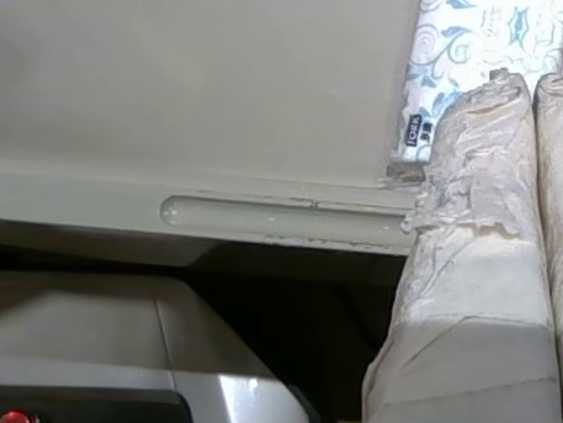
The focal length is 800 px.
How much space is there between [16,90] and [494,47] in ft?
1.065

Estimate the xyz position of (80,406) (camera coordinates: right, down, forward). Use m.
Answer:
(-0.151, 0.151, 0.680)

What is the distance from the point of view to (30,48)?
1.911 feet

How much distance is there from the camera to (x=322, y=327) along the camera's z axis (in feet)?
2.943

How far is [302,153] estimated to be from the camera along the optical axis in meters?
0.532

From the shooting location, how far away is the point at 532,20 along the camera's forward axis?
0.474 meters

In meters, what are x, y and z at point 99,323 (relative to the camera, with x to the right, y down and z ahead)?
(-0.140, 0.088, 0.686)

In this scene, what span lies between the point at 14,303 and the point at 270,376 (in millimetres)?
215

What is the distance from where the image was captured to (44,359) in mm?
690

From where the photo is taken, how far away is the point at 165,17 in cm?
56.7

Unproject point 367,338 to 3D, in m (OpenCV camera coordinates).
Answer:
(0.098, 0.140, 0.888)

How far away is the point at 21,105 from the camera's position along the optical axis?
1.891 ft

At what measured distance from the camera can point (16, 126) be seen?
22.63 inches

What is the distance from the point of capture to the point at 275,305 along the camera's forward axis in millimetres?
911
